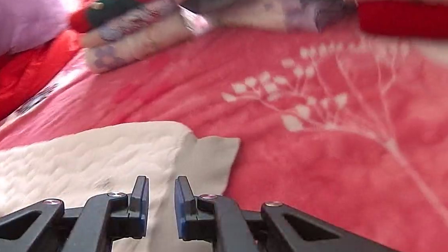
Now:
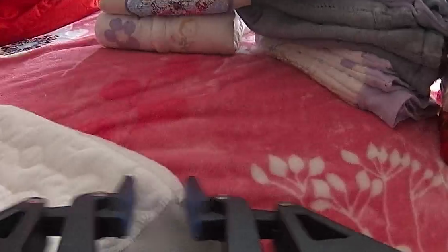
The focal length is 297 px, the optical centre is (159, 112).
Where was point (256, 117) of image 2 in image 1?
[218, 68]
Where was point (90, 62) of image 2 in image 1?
[93, 88]
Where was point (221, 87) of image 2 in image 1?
[190, 61]
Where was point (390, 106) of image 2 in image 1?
[308, 18]
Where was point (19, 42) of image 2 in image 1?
[27, 101]
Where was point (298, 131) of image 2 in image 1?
[248, 63]
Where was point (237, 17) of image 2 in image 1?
[184, 10]
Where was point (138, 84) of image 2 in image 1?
[134, 85]
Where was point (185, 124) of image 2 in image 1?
[174, 92]
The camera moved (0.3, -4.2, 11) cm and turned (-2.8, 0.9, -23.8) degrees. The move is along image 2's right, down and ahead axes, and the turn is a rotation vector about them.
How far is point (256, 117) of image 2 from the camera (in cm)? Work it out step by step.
Same point in image 1: (218, 68)
Lens distortion: small
Corrected for the turn = (218, 68) rotated by (2.8, -0.9, 23.8) degrees = (229, 80)
Disparity in y = 80 - 117 = -37 px
Pixels from centre = 80 - 112 = -32 px
Depth = (focal length * move down - pixels from centre * move ahead) / disparity = (297 * (-4.2) - (-32) * 11) / (-37) = (-1247.4 - (-352)) / (-37) = -895.4 / (-37) = 24.2 cm
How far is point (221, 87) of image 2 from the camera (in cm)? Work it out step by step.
Same point in image 1: (190, 61)
Lens distortion: small
Corrected for the turn = (190, 61) rotated by (2.8, -0.9, 23.8) degrees = (207, 63)
Disparity in y = 63 - 87 = -24 px
Pixels from centre = 63 - 112 = -49 px
Depth = (focal length * move down - pixels from centre * move ahead) / disparity = (297 * (-4.2) - (-49) * 11) / (-24) = (-1247.4 - (-539)) / (-24) = -708.4 / (-24) = 29.5 cm
